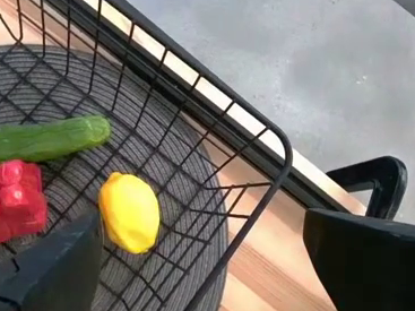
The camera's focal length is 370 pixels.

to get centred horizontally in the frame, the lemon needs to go right.
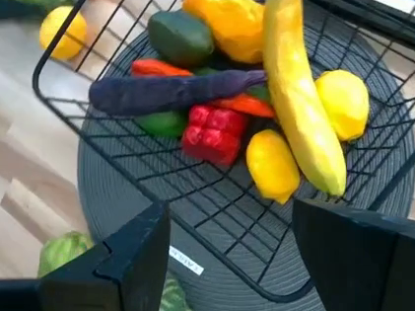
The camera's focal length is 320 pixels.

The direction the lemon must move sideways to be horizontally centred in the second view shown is left.
